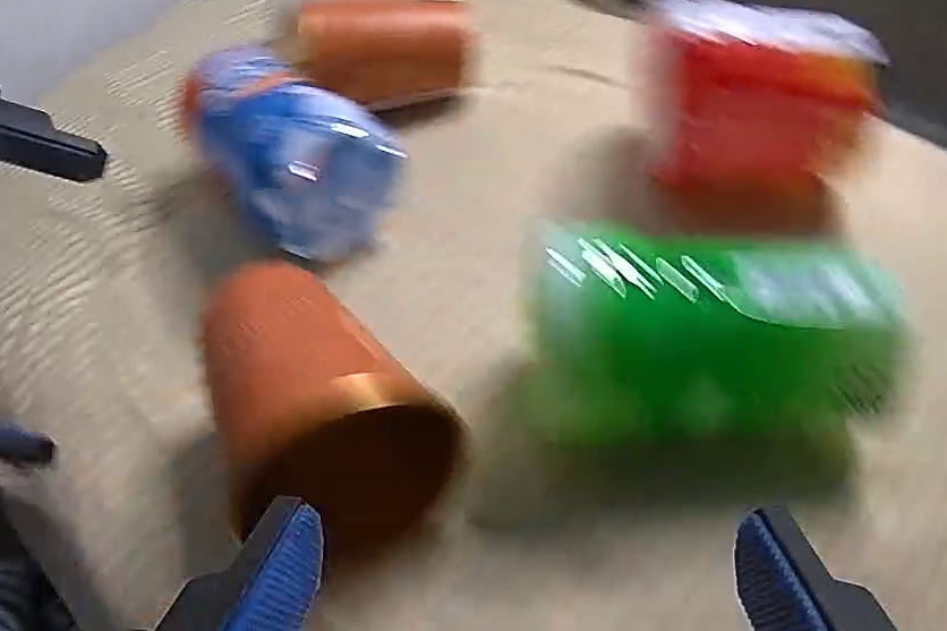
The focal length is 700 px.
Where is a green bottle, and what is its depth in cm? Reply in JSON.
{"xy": [660, 339], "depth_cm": 19.1}
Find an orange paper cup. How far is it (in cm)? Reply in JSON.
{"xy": [314, 406], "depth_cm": 16.1}
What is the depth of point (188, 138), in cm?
31.0
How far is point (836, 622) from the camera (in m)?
0.080
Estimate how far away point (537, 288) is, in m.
0.198
